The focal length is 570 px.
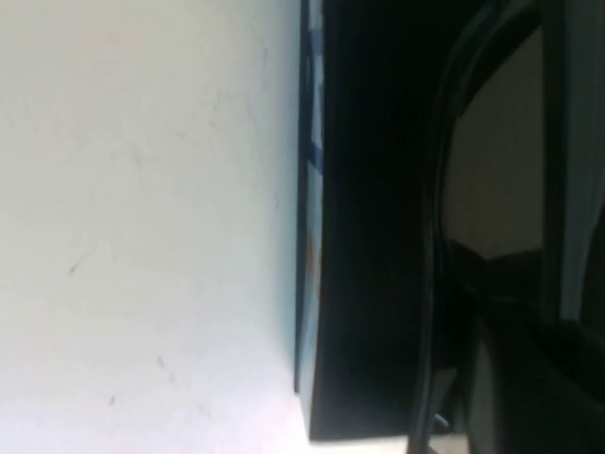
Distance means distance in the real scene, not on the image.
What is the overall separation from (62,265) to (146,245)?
2.9 centimetres

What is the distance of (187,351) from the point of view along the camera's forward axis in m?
0.214

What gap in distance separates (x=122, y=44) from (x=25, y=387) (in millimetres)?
128

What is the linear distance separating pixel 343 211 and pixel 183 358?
0.092 meters

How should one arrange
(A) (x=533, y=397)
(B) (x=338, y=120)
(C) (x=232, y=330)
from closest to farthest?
(A) (x=533, y=397) → (B) (x=338, y=120) → (C) (x=232, y=330)

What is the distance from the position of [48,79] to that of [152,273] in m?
0.070

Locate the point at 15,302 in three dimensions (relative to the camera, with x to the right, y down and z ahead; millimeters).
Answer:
(-99, 22, 200)

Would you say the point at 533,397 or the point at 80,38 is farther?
the point at 80,38

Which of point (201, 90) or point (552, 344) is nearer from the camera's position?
point (552, 344)

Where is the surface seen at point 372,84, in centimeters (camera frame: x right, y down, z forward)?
(1.9, -4.2, 15.5)

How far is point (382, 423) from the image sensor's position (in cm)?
18.7

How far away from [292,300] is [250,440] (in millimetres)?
64

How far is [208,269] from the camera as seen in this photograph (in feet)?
0.666

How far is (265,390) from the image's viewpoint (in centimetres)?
22.0

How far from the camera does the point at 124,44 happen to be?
0.575ft

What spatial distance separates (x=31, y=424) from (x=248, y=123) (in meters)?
0.141

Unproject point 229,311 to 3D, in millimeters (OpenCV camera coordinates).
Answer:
(-26, 26, 210)

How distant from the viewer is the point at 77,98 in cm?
17.9

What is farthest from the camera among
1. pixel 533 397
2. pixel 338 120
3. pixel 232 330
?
pixel 232 330

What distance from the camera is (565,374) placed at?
3.38 inches

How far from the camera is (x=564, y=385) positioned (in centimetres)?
8.2

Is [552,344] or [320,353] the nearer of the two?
[552,344]

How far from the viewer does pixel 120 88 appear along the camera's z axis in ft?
0.588
